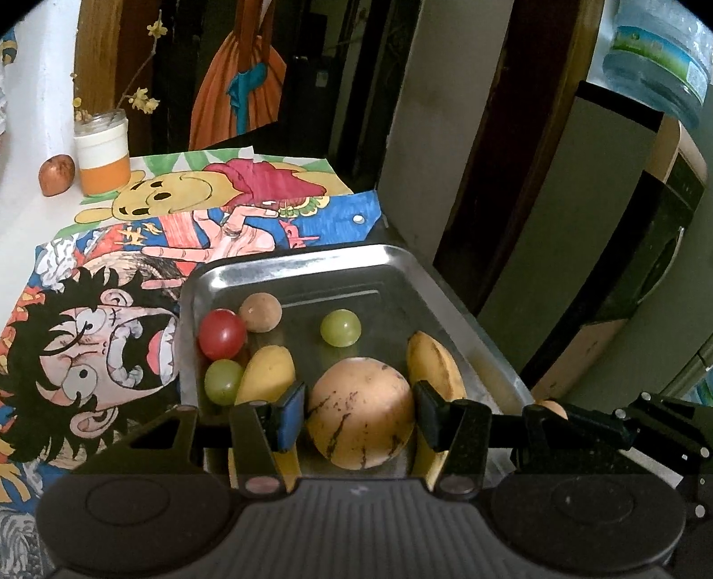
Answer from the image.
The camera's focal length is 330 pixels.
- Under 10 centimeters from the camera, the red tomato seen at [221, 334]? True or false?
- false
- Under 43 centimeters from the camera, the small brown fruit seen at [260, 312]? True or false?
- true
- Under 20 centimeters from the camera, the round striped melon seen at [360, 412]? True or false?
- true
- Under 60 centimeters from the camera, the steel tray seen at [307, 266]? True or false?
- true
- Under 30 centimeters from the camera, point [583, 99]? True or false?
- false
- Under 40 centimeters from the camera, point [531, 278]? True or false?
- false
